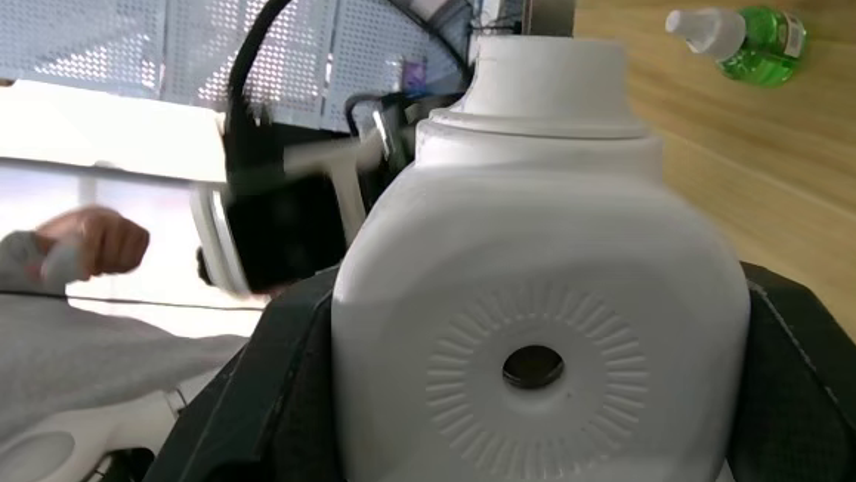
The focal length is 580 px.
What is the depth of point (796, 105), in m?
0.315
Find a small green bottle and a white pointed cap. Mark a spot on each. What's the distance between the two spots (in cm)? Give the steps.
Small green bottle: at (754, 42), depth ≈ 32.3 cm
White pointed cap: at (714, 33), depth ≈ 32.0 cm
Difference across the image ≈ 2.4 cm
Depth difference = 32.3 - 32.0 = 0.3 cm
Total distance = √(difference across the image² + depth difference²) = √(2.4² + 0.3²) = 2.4 cm
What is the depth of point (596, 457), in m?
0.080
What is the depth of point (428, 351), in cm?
7.4
